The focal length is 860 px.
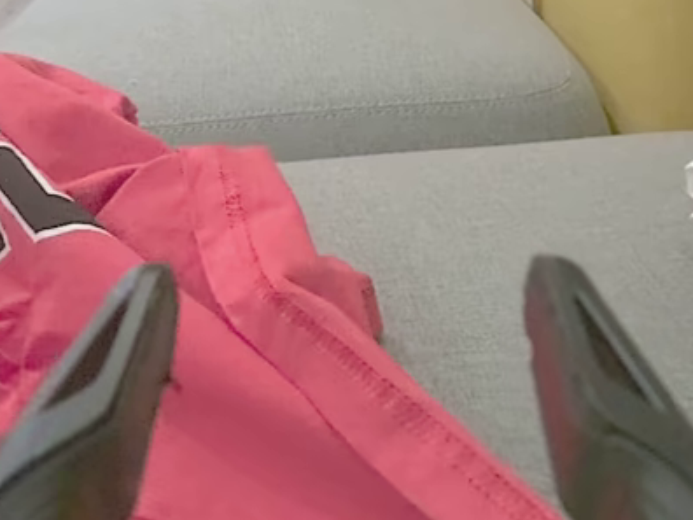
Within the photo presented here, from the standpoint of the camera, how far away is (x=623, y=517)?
7.8 cm

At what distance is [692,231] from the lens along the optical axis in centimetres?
35.6

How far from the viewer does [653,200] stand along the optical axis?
390 mm

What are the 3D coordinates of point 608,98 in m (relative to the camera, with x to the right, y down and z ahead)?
(0.218, -0.134, 0.713)

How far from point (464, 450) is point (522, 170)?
262mm

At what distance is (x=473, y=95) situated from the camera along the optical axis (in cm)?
64.5

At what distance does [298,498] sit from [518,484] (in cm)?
5.7

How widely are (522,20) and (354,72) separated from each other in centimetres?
20.0

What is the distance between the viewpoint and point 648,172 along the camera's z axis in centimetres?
42.1

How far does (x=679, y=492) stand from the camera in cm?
7.4

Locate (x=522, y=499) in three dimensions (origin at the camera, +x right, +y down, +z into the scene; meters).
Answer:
(0.037, 0.051, 0.187)

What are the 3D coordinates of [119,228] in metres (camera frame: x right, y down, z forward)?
(-0.072, -0.010, 0.272)

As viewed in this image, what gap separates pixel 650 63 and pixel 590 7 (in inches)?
5.28

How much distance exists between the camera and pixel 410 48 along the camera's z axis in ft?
2.237

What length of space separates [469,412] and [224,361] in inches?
3.24

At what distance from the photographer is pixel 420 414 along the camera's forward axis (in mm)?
198

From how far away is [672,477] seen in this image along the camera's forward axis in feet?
0.247

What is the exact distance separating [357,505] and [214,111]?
473 mm
